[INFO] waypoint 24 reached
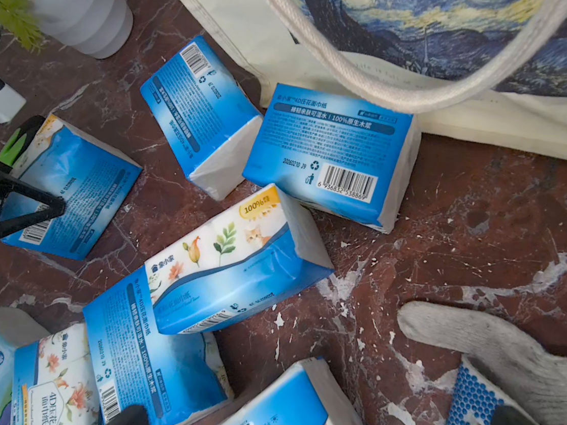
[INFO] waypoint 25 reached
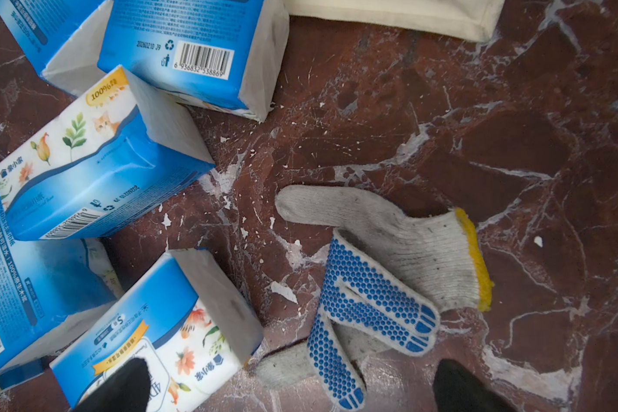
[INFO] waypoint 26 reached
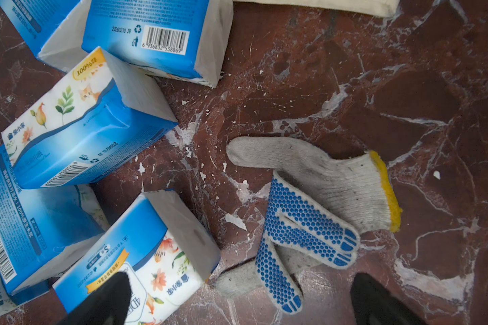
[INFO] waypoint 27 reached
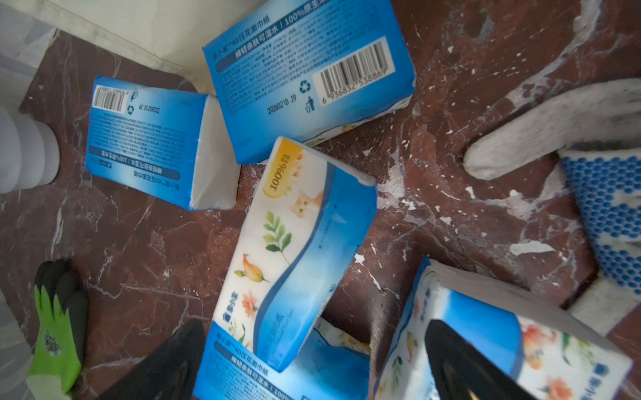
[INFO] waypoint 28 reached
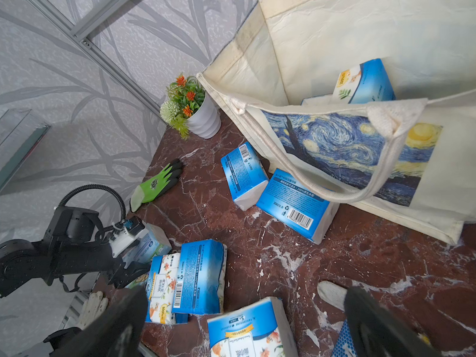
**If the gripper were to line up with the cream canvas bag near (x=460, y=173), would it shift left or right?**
Should be right.

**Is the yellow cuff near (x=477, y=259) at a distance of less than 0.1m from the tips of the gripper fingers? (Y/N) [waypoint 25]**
N

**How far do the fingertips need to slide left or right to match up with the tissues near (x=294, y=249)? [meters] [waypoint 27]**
0.012m to the left, approximately.

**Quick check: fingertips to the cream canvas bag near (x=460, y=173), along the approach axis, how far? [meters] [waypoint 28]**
It's 0.130m.

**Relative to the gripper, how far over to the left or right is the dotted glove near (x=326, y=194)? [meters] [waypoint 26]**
My estimate is 0.086m to the right.

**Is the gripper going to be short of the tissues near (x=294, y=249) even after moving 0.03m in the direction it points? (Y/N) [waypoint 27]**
Y

